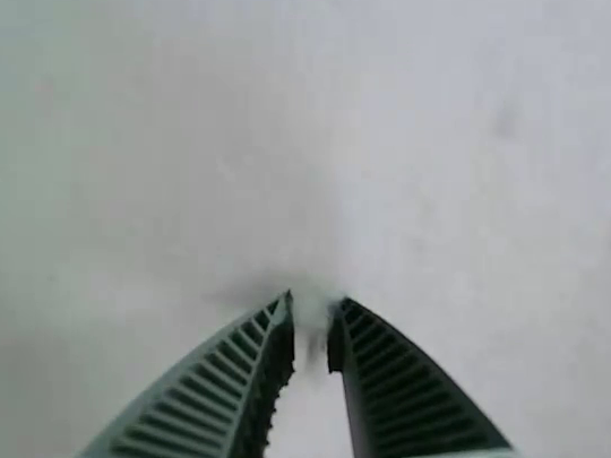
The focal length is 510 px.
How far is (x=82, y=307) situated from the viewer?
0.14 meters

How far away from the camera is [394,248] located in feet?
0.46

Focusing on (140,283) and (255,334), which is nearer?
(255,334)

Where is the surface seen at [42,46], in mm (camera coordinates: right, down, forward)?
(-66, -45, 130)

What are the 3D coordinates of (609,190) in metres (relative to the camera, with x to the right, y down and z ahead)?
(0.083, -0.010, 0.137)

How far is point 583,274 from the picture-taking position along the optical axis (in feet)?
0.47

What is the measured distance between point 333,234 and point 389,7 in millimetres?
60

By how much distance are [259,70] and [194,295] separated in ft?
0.21

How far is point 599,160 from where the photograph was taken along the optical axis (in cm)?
13.5

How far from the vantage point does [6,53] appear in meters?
0.13

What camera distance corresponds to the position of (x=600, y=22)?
0.416 feet

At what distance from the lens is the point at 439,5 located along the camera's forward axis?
12.7 centimetres

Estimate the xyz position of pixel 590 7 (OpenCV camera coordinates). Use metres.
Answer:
(0.072, -0.056, 0.126)

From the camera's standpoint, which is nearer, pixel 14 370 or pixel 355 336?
pixel 355 336

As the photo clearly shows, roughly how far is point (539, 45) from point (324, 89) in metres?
0.06

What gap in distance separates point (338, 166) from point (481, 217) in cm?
4.2

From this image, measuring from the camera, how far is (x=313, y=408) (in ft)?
0.50

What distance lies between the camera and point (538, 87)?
131mm

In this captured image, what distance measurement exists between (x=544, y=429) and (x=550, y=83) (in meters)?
0.10
